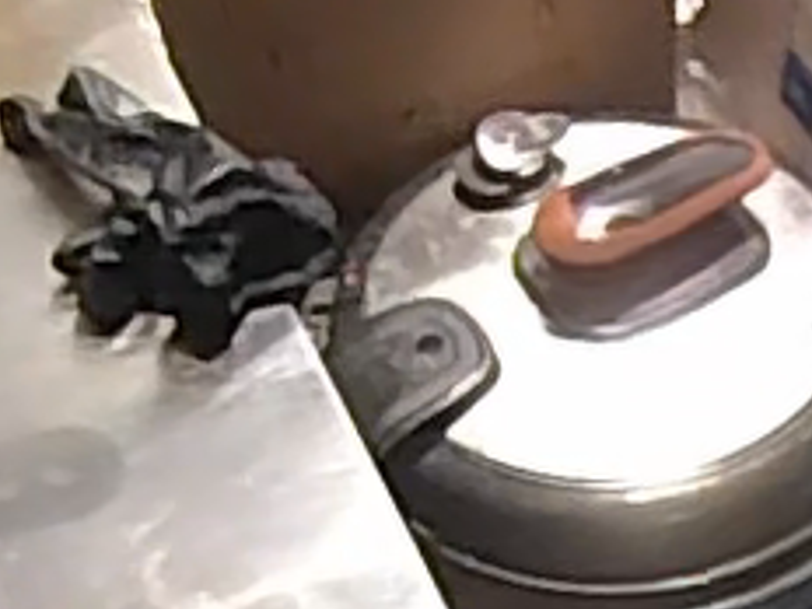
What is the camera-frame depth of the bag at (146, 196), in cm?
75.1
